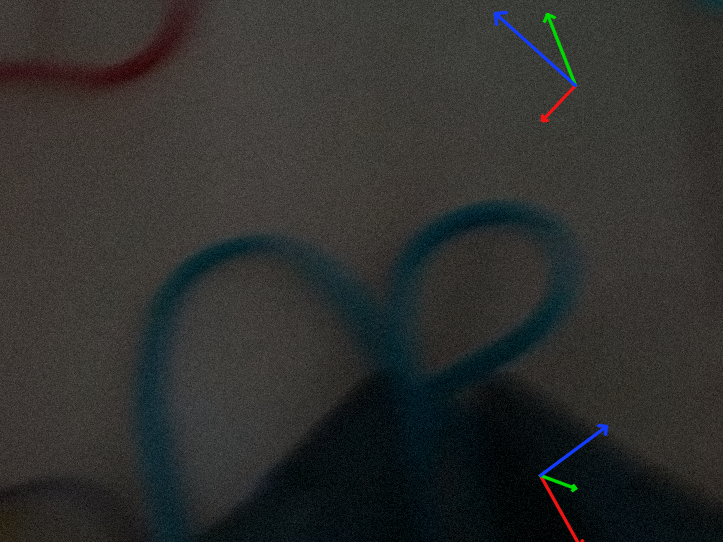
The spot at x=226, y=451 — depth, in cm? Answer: 10.8
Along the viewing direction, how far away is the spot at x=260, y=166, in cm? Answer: 11.8
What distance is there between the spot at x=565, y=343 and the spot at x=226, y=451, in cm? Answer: 5.2
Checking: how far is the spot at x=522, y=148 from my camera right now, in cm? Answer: 11.8
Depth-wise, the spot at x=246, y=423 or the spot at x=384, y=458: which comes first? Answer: spot at x=384, y=458
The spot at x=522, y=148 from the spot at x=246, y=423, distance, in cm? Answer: 6.0
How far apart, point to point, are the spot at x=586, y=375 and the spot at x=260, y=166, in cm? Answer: 5.9
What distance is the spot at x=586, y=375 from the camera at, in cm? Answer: 11.0
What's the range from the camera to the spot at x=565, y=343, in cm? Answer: 11.1
